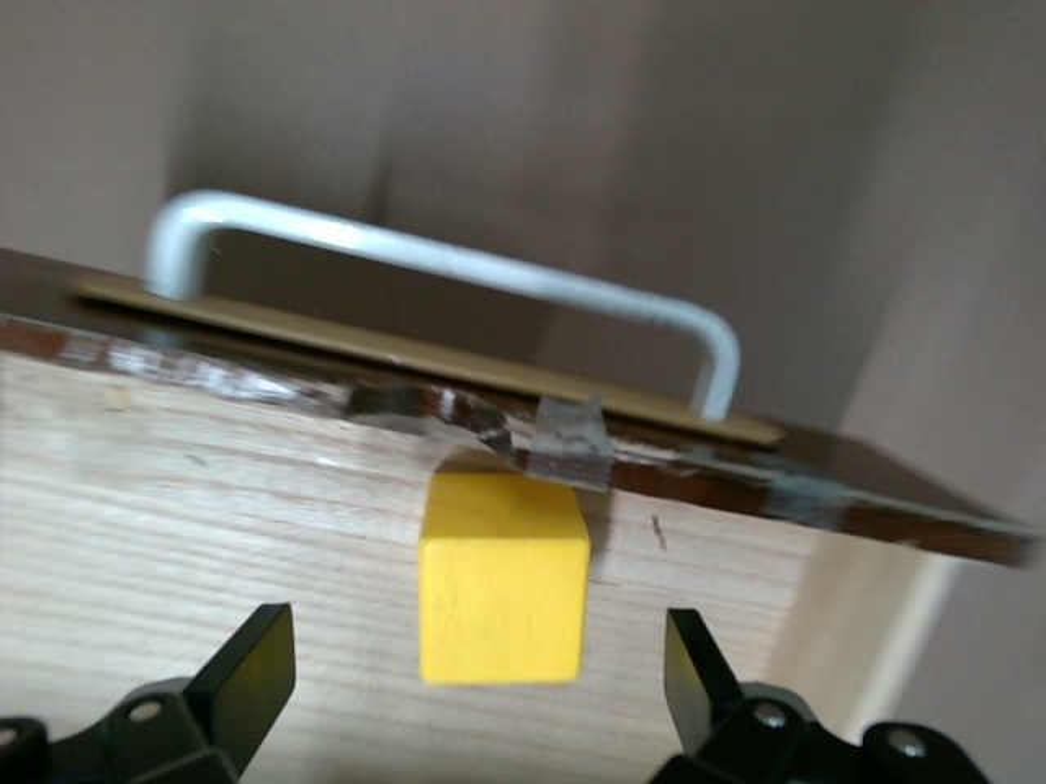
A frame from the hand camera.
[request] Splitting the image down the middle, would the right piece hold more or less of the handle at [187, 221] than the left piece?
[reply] less
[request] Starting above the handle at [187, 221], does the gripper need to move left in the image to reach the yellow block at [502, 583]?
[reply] no
